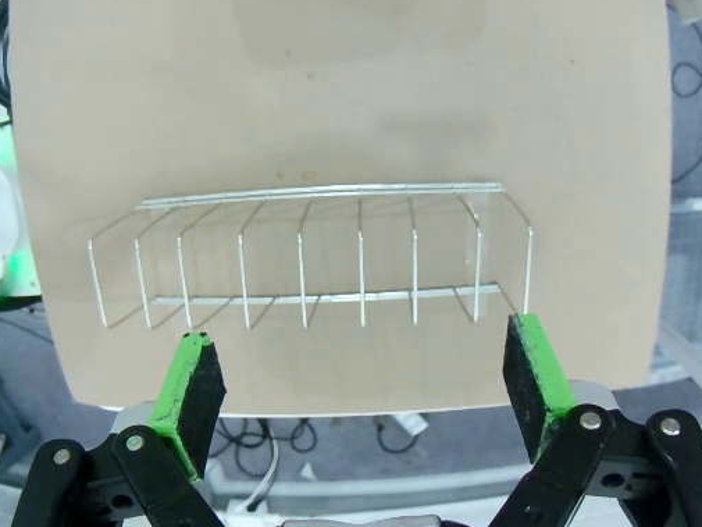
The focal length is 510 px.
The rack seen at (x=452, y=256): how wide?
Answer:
Probably around 111 millimetres.
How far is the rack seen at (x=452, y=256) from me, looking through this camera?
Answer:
The rack seen at (x=452, y=256) sits about 411 millimetres away.
